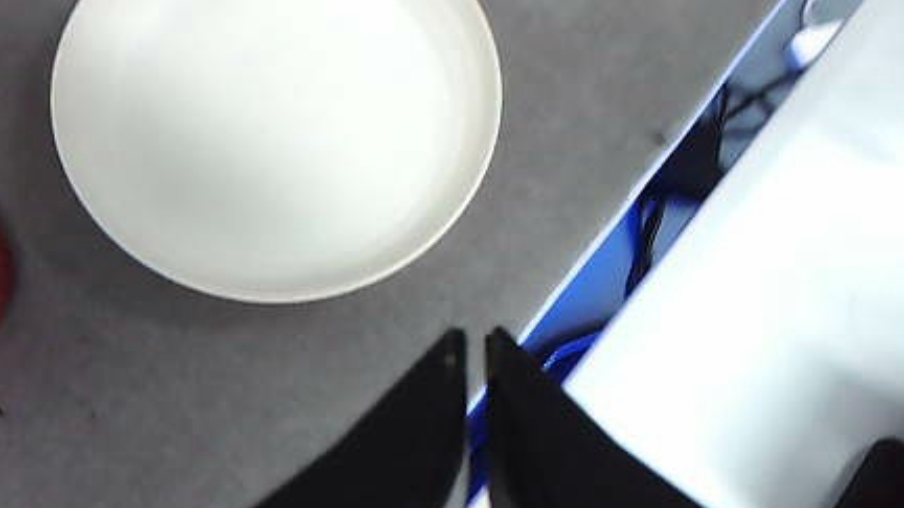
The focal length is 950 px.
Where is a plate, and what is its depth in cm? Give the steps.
Pixel: (277, 82)
Edges: (51, 97), (501, 97)
Size in the image = 501 - 51 = 450 px
Physical size ≈ 20.2 cm
Depth = focal length × physical size / size in the image = 950 × 20.2 / 450 = 42.6 cm
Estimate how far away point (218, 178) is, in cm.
42.9
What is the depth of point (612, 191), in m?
0.452
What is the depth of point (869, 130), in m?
0.472
